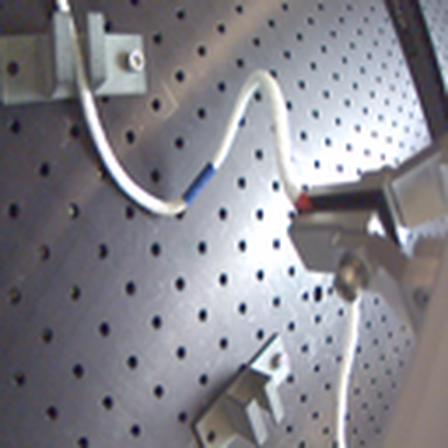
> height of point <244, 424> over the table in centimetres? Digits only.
1.9
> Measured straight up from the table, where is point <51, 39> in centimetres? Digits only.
2.1
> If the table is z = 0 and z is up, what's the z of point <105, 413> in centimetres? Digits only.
0.0
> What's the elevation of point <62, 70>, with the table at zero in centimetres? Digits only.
2.6
